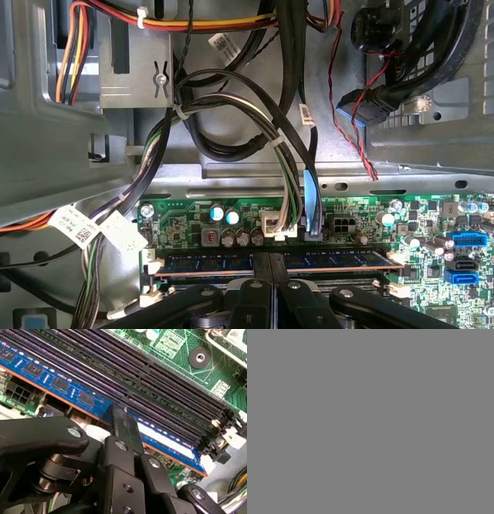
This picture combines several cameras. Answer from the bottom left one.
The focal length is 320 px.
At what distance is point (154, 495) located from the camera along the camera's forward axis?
4.18 inches

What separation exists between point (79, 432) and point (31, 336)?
0.071m

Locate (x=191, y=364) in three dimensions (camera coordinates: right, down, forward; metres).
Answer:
(0.037, -0.031, 0.177)

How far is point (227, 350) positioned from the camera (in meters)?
0.167

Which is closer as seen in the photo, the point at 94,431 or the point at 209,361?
the point at 94,431

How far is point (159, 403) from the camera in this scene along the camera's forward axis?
0.186 meters

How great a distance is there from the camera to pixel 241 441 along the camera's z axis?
0.179m

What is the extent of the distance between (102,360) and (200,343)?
5.3cm

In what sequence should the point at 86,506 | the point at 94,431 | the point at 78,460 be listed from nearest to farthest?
the point at 86,506 → the point at 78,460 → the point at 94,431

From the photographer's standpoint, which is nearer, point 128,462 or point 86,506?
point 86,506

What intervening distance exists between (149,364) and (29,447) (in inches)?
3.84

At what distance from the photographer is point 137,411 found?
18.4cm

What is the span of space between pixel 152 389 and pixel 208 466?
0.184 ft

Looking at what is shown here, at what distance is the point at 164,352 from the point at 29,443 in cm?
10.6

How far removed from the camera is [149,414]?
183 mm

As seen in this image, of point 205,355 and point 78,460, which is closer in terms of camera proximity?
point 78,460

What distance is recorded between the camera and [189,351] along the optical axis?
6.88 inches

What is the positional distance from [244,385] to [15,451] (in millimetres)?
134

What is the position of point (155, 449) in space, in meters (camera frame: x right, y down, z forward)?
(0.018, 0.015, 0.176)

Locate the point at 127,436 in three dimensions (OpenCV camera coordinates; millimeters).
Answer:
(2, 7, 138)

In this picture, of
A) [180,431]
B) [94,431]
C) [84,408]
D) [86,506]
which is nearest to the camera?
[86,506]

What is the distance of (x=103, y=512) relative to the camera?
8.0 centimetres

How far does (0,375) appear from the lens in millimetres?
177
